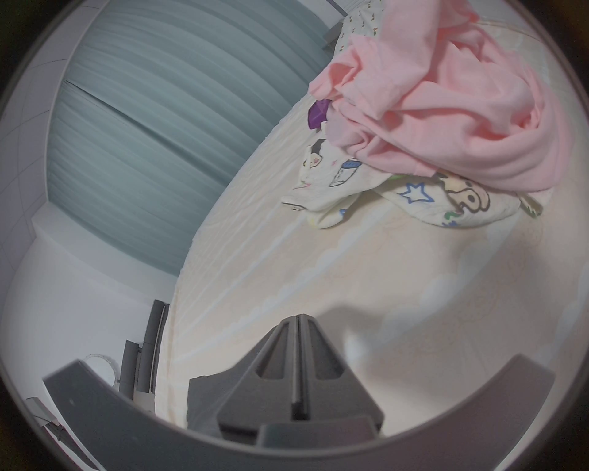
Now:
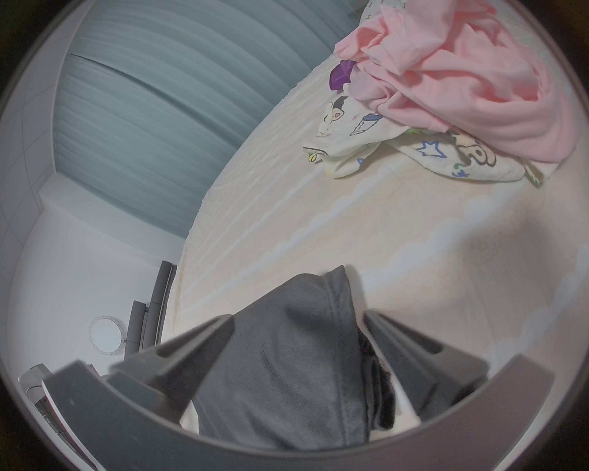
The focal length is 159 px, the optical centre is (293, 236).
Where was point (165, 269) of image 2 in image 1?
[157, 309]
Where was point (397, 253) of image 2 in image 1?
[388, 316]
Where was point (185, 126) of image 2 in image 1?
[175, 165]
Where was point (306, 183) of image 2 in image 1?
[291, 232]
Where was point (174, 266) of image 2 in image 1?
[166, 306]
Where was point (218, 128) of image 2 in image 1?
[206, 167]
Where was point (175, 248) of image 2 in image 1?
[167, 287]
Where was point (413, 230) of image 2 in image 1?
[404, 289]
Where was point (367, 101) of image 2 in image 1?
[345, 147]
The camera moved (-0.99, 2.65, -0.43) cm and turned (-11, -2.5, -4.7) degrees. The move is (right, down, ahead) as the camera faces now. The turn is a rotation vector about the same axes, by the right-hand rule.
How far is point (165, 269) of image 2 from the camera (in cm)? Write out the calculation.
Match in image 1: (157, 309)
Lens distortion: too large to triangulate
Depth ≈ 181.6 cm
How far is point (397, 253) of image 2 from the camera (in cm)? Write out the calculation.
Match in image 1: (388, 316)
Lens distortion: too large to triangulate
Depth ≈ 9.5 cm
